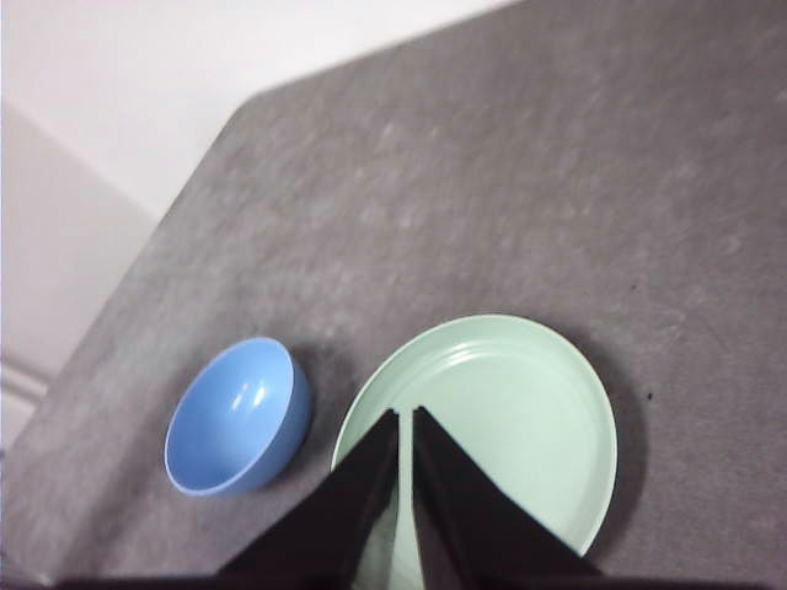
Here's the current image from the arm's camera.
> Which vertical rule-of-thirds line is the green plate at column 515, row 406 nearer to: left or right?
right
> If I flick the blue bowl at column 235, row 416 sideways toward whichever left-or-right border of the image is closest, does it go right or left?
left
